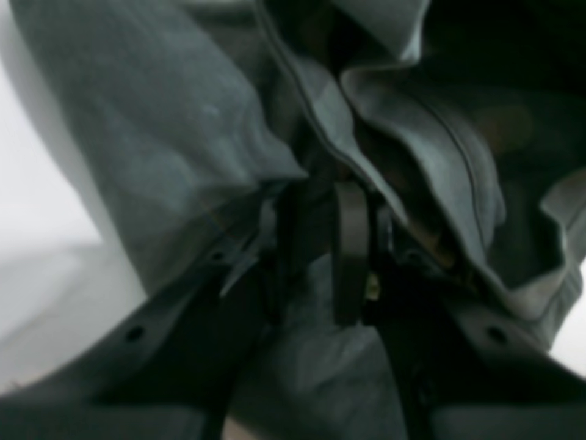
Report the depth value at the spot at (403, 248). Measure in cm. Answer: It's 8.6 centimeters away.
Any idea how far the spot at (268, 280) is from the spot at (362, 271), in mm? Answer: Straight line: 26 millimeters.
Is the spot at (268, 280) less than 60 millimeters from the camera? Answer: no
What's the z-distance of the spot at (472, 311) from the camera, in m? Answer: That's 0.063 meters.
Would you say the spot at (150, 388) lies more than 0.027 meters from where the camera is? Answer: yes
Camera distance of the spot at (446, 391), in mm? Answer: Around 62 millimeters.
